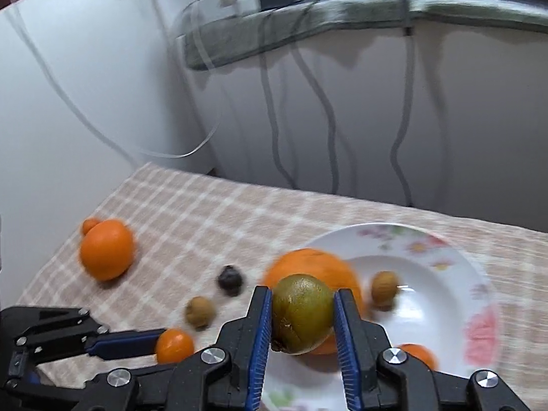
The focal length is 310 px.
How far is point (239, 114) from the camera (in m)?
0.577
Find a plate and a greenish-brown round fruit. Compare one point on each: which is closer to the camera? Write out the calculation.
Plate: pixel (446, 306), depth ≈ 20.6 cm
Greenish-brown round fruit: pixel (301, 299), depth ≈ 11.9 cm
Depths: 11.9 < 20.6
Answer: greenish-brown round fruit
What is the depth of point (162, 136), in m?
0.572
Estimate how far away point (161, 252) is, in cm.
34.2
